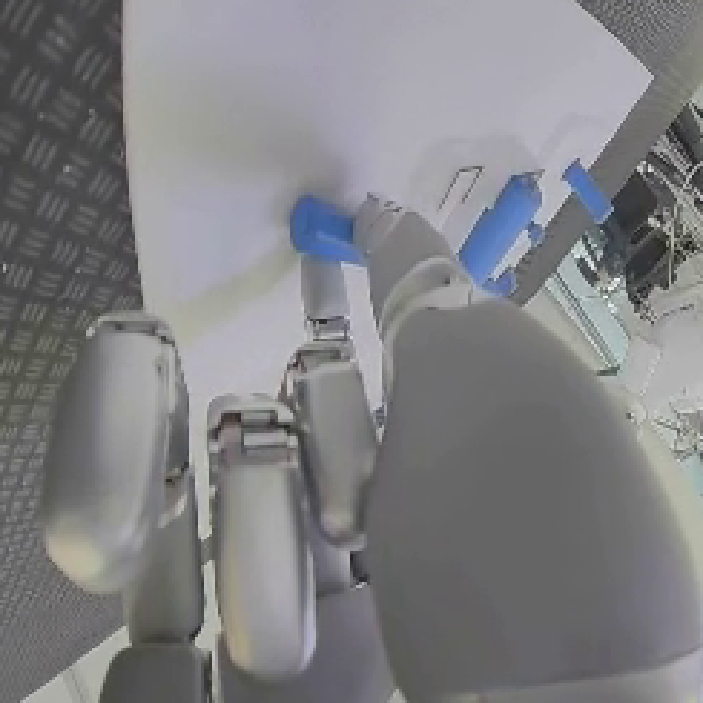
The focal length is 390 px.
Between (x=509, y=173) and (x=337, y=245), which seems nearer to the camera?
(x=337, y=245)

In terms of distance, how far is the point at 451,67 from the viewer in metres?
0.115

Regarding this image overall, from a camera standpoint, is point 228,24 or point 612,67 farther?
point 612,67

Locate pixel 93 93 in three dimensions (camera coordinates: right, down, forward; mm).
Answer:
(-55, -42, 65)

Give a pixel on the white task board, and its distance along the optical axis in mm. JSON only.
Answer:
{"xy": [314, 10], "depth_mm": 77}

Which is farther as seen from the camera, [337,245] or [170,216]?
[337,245]

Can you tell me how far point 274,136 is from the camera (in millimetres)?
98

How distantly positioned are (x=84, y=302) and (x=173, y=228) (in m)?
0.032

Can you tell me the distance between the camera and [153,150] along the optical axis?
8.0cm

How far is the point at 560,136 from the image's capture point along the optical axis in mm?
205

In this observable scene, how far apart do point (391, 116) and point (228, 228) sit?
0.194 ft

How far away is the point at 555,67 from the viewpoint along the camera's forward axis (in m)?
0.147

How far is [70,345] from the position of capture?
0.105 meters

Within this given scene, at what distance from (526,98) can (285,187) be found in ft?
0.398

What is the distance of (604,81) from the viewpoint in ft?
0.612

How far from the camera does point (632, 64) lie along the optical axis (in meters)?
0.194

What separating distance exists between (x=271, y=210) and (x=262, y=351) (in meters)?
0.070

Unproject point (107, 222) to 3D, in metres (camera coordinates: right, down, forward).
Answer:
(-0.063, -0.026, 0.088)
